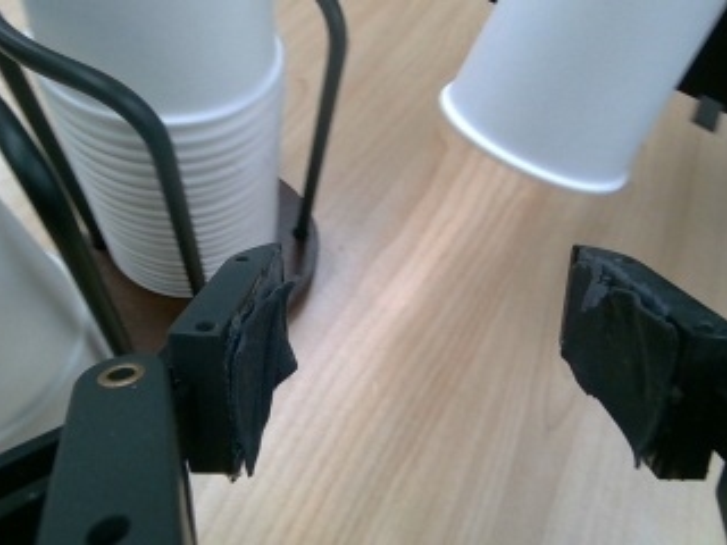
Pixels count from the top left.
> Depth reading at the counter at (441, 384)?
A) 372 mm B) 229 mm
B
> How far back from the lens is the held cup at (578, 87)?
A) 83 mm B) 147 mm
B
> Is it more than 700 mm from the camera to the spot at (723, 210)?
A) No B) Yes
A
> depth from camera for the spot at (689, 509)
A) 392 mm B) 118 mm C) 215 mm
C
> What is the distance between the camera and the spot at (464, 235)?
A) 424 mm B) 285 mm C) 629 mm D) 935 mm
B
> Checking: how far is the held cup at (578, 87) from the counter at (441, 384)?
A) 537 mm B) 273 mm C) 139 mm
C
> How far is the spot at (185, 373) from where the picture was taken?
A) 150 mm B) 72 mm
B
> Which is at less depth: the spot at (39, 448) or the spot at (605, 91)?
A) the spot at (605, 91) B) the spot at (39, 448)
B
